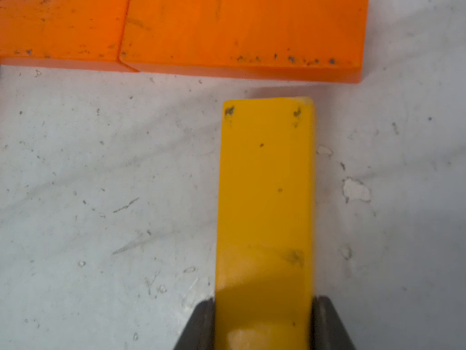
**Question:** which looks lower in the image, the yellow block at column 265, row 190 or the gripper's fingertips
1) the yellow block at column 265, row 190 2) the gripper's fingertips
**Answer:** 2

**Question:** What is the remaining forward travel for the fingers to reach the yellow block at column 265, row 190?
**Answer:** 0.3 inches

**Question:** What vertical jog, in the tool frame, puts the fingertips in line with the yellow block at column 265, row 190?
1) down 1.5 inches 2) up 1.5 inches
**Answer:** 2

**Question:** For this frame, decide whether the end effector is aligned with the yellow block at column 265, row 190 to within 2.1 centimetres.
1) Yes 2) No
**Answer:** 2

